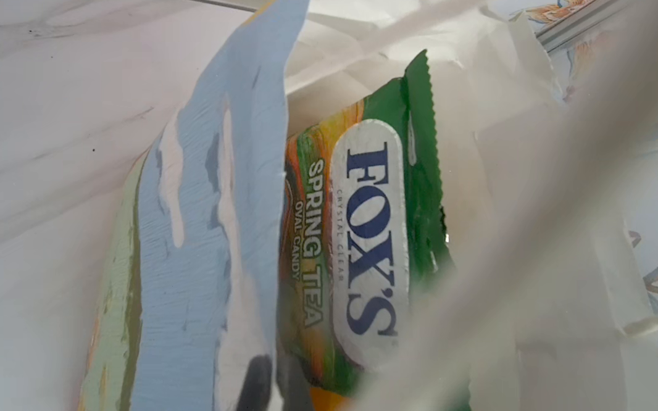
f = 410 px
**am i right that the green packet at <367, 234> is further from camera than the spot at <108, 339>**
No

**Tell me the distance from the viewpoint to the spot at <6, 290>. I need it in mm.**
It's 255 mm away.

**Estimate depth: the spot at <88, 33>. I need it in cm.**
Close to 32.7 cm.

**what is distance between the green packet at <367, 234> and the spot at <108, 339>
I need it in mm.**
Just about 153 mm.

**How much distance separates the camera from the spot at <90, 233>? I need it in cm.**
It's about 29.4 cm away.

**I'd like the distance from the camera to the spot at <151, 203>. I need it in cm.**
That's 17.3 cm.

